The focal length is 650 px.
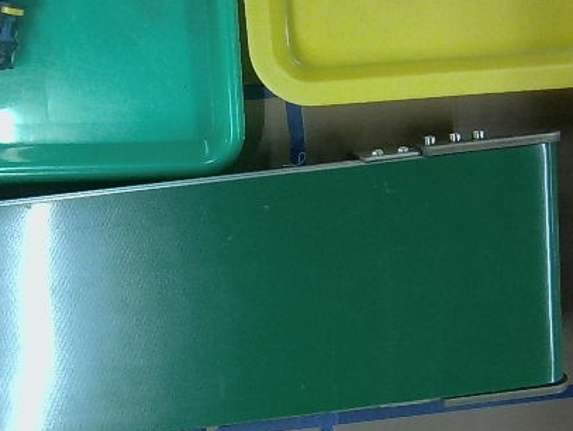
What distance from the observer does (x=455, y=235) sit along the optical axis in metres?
0.373

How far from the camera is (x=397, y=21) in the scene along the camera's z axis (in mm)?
418

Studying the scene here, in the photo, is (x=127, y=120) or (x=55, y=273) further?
(x=127, y=120)

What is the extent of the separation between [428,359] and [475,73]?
0.575 feet

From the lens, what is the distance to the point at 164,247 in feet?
1.240

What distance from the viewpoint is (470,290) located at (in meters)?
0.378

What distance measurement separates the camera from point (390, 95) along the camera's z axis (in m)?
0.399

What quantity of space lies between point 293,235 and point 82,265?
12.2 centimetres

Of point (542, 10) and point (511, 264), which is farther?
point (542, 10)

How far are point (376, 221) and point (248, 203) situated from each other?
0.074 meters

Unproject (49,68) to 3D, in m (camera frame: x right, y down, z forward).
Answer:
(-0.148, -0.092, 0.425)

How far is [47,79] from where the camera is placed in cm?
42.7

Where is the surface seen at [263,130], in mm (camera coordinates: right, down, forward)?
(-15, -56, 434)

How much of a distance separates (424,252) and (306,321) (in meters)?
0.080

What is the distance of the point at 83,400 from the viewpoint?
1.296ft

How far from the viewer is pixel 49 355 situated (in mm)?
391

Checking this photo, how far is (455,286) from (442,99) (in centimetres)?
12.8

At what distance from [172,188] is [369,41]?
15.8cm

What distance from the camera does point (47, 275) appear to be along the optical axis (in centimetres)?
38.2

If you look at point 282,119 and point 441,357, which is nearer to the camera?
point 441,357

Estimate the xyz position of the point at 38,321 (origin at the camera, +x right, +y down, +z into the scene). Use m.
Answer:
(-0.144, 0.062, 0.387)
